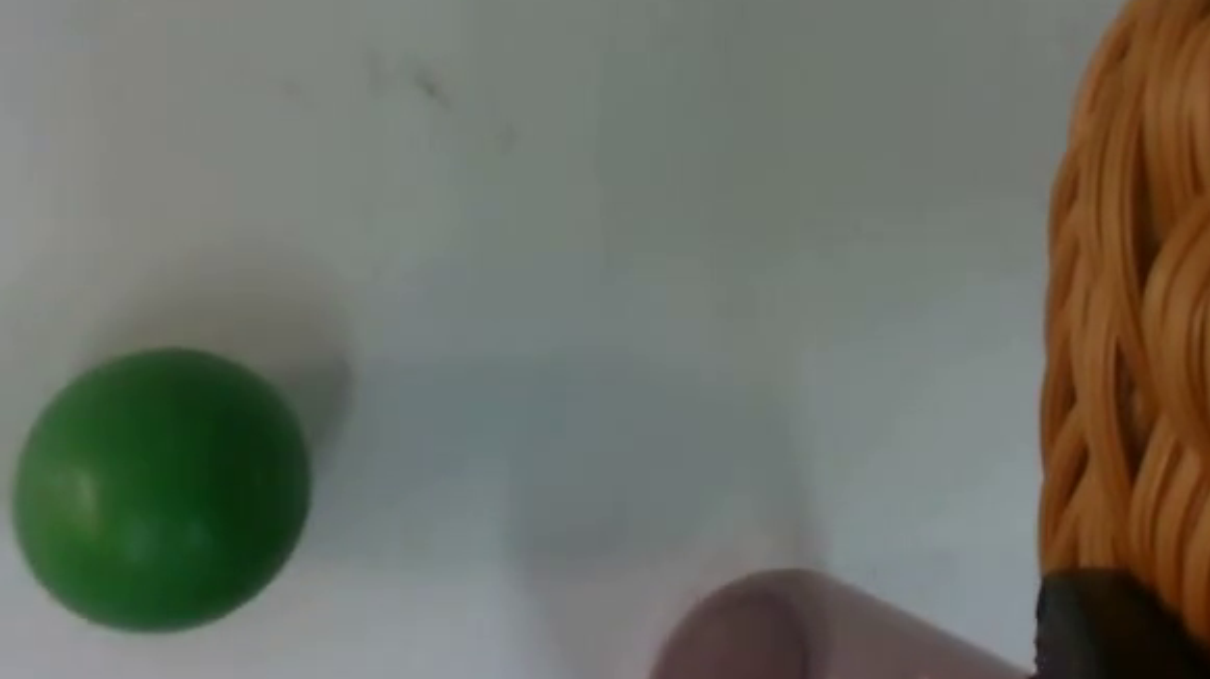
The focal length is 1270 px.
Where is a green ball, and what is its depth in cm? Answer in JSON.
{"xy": [163, 467], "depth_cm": 18.5}
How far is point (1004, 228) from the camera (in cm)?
31.0
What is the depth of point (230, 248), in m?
0.222
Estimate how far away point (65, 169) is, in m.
0.208
